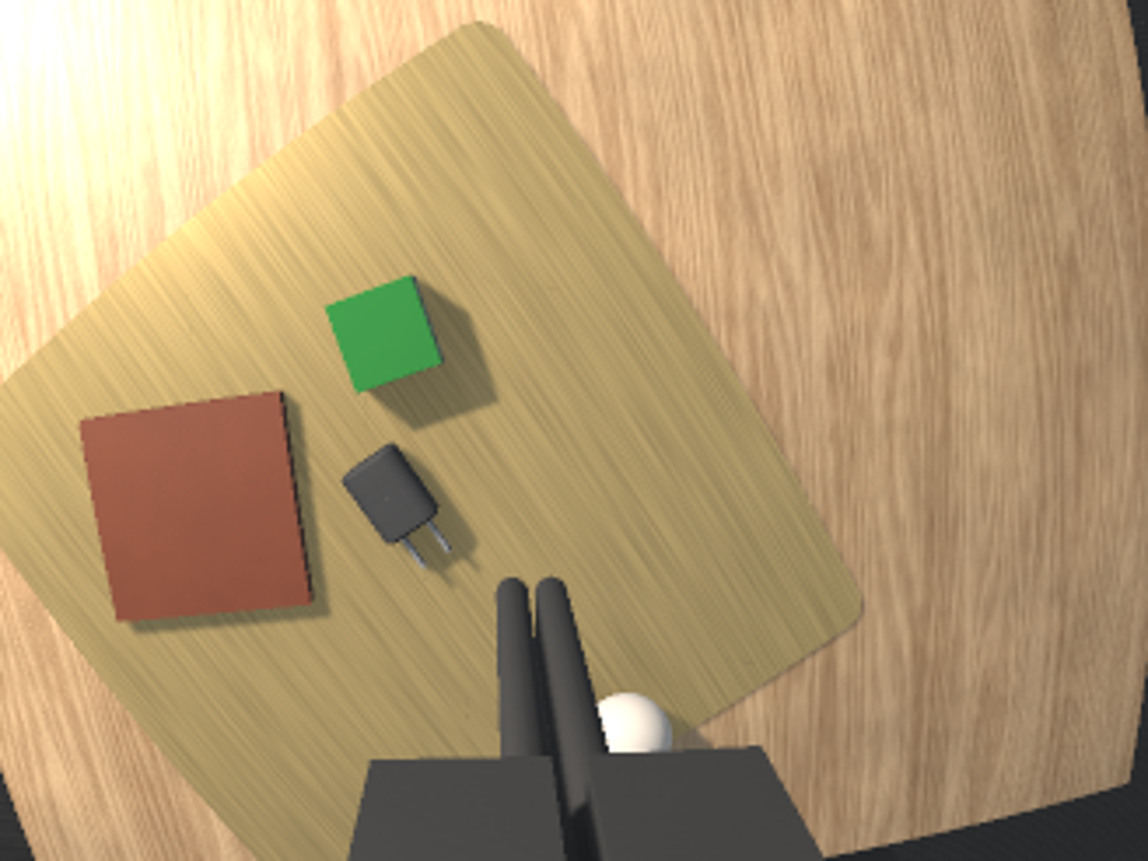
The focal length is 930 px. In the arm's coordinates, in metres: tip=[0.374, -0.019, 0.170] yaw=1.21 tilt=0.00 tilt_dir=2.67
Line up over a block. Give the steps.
Block: at (386, 334)
Going straight down, the gripper lands at: (502, 421)
Gap right in the image: about -0.045 m
Gap up in the image: about 0.039 m
Image right, in the arm's axes = (cos(yaw), sin(yaw)) = (cos(1.21), sin(1.21)) = (0.353, 0.936)
Image up, in the arm's axes = (-sin(yaw), cos(yaw)) = (-0.936, 0.353)
Move = gap right * image right + gap up * image up = -0.045 * (0.353, 0.936) + 0.039 * (-0.936, 0.353) = (-0.052, -0.028) m
Target = tip + move = (0.374, -0.019) + (-0.052, -0.028) = (0.322, -0.047) m
Length of the move = sqrt((-0.052)^2 + (-0.028)^2) = 0.059 m
Lined up before moving (within 0.02 m)? 0.059 >= 0.02, so no
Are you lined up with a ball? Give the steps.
Ball: at (635, 726)
Going straight down, the gripper lands at: (502, 421)
Gap right in the image: about 0.052 m
Gap up in the image: about -0.124 m
Image right, in the arm's axes = (cos(yaw), sin(yaw)) = (cos(1.21), sin(1.21)) = (0.353, 0.936)
Image up, in the arm's axes = (-sin(yaw), cos(yaw)) = (-0.936, 0.353)
Move = gap right * image right + gap up * image up = 0.052 * (0.353, 0.936) + (-0.124) * (-0.936, 0.353) = (0.134, 0.005) m
Target = tip + move = (0.374, -0.019) + (0.134, 0.005) = (0.508, -0.014) m
Length of the move = sqrt(0.134^2 + 0.005^2) = 0.134 m
Lined up (within 0.02 m)? 0.134 >= 0.02, so no
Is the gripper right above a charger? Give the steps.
Charger: at (393, 498)
Going straight down, the gripper lands at: (502, 421)
Gap right in the image: about -0.045 m
Gap up in the image: about -0.026 m
Image right, in the arm's axes = (cos(yaw), sin(yaw)) = (cos(1.21), sin(1.21)) = (0.353, 0.936)
Image up, in the arm's axes = (-sin(yaw), cos(yaw)) = (-0.936, 0.353)
Move = gap right * image right + gap up * image up = -0.045 * (0.353, 0.936) + (-0.026) * (-0.936, 0.353) = (0.008, -0.051) m
Target = tip + move = (0.374, -0.019) + (0.008, -0.051) = (0.382, -0.070) m
Length of the move = sqrt(0.008^2 + (-0.051)^2) = 0.052 m
Lined up (within 0.02 m)? 0.052 >= 0.02, so no
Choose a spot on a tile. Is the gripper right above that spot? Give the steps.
Tile: at (197, 509)
Going straight down, the gripper lands at: (502, 421)
Gap right in the image: about -0.131 m
Gap up in the image: about -0.030 m
Image right, in the arm's axes = (cos(yaw), sin(yaw)) = (cos(1.21), sin(1.21)) = (0.353, 0.936)
Image up, in the arm's axes = (-sin(yaw), cos(yaw)) = (-0.936, 0.353)
Move = gap right * image right + gap up * image up = -0.131 * (0.353, 0.936) + (-0.030) * (-0.936, 0.353) = (-0.018, -0.133) m
Target = tip + move = (0.374, -0.019) + (-0.018, -0.133) = (0.356, -0.152) m
Length of the move = sqrt((-0.018)^2 + (-0.133)^2) = 0.134 m
Lined up (within 0.02 m)? 0.134 >= 0.02, so no
